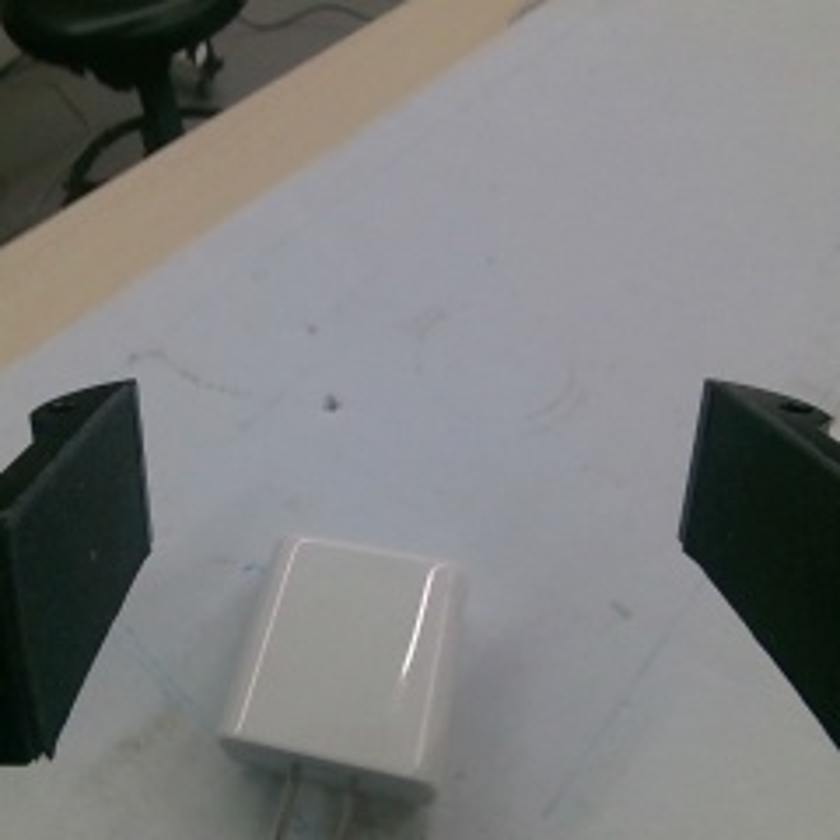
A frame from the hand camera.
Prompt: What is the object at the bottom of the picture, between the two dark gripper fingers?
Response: It is a white plug-in power adapter.

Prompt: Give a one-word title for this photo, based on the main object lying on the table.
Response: Charger

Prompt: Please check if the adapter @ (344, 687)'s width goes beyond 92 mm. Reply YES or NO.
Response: NO

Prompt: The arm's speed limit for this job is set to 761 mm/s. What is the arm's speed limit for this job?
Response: 761 mm/s

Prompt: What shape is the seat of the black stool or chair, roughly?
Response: Round

